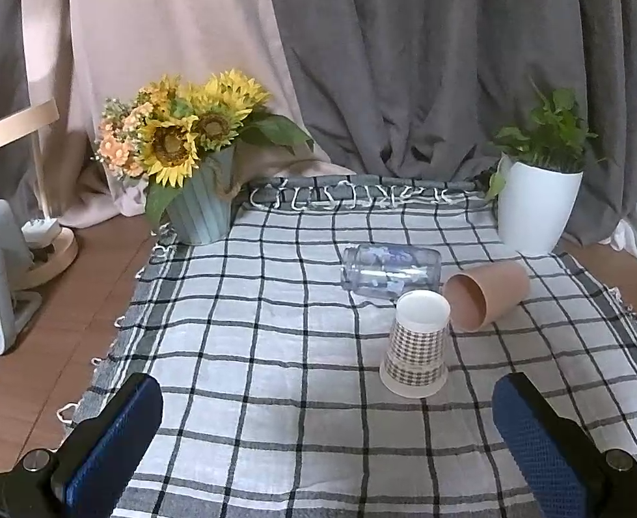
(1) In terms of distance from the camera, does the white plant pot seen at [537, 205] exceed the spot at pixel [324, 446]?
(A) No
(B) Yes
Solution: B
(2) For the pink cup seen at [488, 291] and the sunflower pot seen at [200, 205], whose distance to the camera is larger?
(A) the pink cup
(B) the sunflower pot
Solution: B
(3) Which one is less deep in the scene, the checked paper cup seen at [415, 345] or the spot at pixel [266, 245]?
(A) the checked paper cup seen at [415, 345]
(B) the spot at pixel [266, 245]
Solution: A
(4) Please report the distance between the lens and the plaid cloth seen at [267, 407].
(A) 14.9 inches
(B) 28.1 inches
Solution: A
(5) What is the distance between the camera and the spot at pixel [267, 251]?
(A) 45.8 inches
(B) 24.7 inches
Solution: B
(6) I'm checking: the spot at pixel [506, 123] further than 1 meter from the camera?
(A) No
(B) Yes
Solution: A
